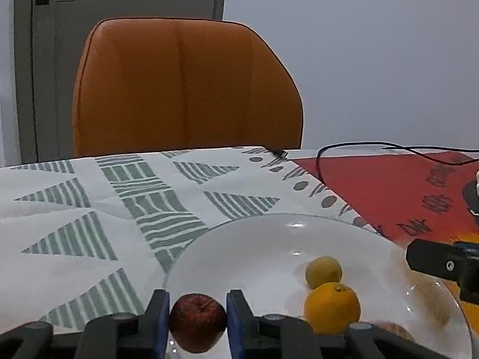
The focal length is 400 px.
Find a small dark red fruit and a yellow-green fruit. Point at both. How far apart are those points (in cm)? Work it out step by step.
Small dark red fruit: at (199, 319), depth ≈ 12.9 cm
Yellow-green fruit: at (323, 269), depth ≈ 28.5 cm
Gap across the image ≈ 9.3 cm
Depth gap = 28.5 − 12.9 = 15.6 cm
Distance = √(gap across the image² + depth gap²) = √(9.3² + 15.6²) = 18.2 cm
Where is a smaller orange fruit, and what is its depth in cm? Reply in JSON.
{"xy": [331, 307], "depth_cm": 24.0}
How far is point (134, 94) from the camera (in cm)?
68.5
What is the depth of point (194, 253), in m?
0.27
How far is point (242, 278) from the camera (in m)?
0.29
